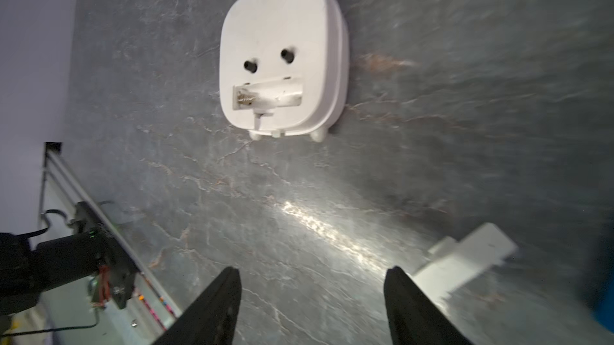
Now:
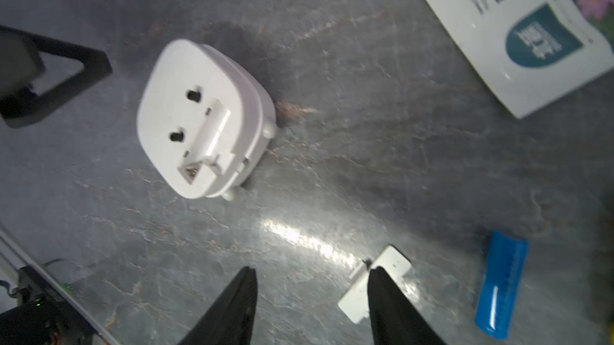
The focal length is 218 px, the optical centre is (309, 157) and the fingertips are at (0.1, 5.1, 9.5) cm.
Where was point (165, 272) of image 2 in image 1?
[216, 222]
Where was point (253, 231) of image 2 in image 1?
[318, 190]
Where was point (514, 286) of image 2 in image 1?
out of view
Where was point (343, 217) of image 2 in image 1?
[431, 185]
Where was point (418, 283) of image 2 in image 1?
[521, 270]
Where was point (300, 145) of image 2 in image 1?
[388, 101]
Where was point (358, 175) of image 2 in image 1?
[458, 139]
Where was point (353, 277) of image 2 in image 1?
[434, 251]
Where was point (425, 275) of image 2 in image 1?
[533, 261]
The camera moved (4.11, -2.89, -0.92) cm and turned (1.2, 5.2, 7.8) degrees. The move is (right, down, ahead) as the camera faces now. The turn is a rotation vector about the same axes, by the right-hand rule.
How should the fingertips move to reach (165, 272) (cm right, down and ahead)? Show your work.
In image 1: (216, 222)
Lens distortion: small
Corrected for the turn = (216, 222) rotated by (-1.2, -5.2, -7.8) degrees = (202, 244)
Disparity in x = 202 − 165 = 37 px
Pixels from centre = 202 − 309 = -107 px
Depth = (focal length × move right − pixels from centre × move ahead) ÷ disparity = (218 × 4.11 − (-107) × (-0.92)) ÷ 37 = (895.98 − 98.44) ÷ 37 = 797.54 ÷ 37 = 21.6 cm
Right of the camera ≈ -14.4 cm
Down from the camera ≈ 10.7 cm
Offset = (right, down, depth) − fingertips = (-14.4, 10.7, 21.6) − (0.1, 5.1, 9.5) = (-14.5, 5.6, 12.1) cm
Between the fingers? no
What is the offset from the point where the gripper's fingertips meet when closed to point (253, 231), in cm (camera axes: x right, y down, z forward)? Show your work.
In image 1: (318, 190)
Lens distortion: small
Corrected for the turn = (318, 190) rotated by (-1.2, -5.2, -7.8) degrees = (303, 194)
Disparity in x = 303 − 253 = 50 px
Pixels from centre = 303 − 309 = -6 px
Depth = (focal length × move right − pixels from centre × move ahead) ÷ disparity = (218 × 4.11 − (-6) × (-0.92)) ÷ 50 = (895.98 − 5.52) ÷ 50 = 890.46 ÷ 50 = 17.8 cm
Right of the camera ≈ -4.6 cm
Down from the camera ≈ 5.7 cm
Offset = (right, down, depth) − fingertips = (-4.6, 5.7, 17.8) − (0.1, 5.1, 9.5) = (-4.7, 0.6, 8.3) cm
Between the fingers? no
